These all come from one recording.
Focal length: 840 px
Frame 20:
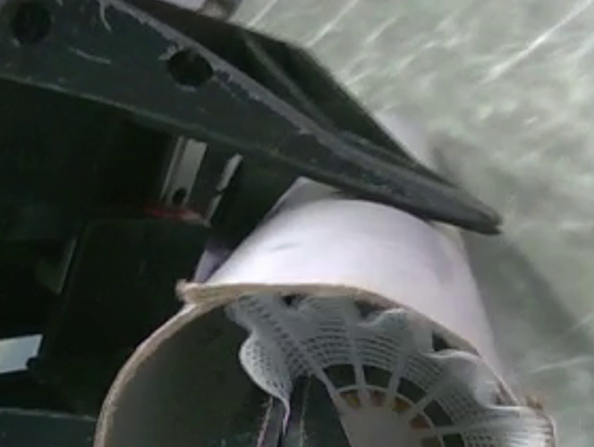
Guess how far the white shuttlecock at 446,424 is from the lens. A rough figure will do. The depth is 14 centimetres.
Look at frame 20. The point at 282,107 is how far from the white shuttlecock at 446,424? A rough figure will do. Approximately 8 centimetres.
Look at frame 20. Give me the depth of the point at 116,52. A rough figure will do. Maybe 17 centimetres.
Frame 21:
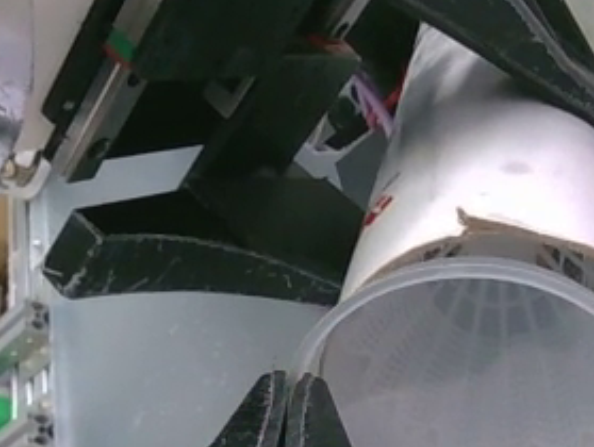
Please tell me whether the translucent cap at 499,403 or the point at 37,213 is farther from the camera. It's the point at 37,213.
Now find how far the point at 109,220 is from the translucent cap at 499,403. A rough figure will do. That's roughly 9 centimetres.
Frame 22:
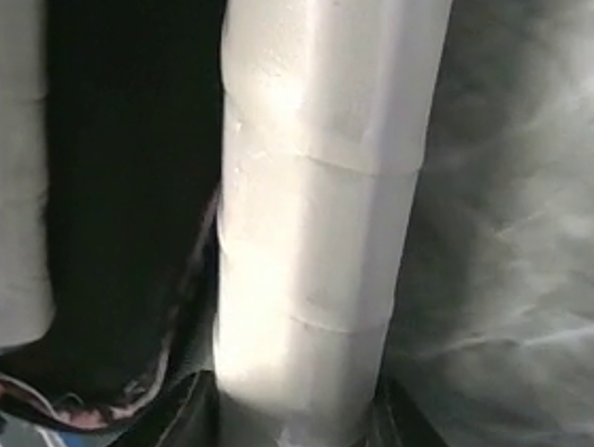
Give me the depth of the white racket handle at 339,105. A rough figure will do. Depth: 10 centimetres.
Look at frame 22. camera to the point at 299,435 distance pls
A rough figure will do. It's roughly 13 centimetres from the lens.
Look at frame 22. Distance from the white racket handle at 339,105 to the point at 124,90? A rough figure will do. About 6 centimetres, straight-line.
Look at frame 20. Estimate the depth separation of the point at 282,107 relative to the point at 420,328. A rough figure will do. Around 5 centimetres, I think.
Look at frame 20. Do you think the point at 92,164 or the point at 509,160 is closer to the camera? The point at 92,164 is in front.
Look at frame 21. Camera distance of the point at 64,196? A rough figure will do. Looks like 86 centimetres.
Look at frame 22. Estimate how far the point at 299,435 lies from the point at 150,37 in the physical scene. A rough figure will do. 7 centimetres
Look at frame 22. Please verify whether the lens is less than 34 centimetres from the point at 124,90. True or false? true
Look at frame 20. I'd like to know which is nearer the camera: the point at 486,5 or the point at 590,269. The point at 590,269.
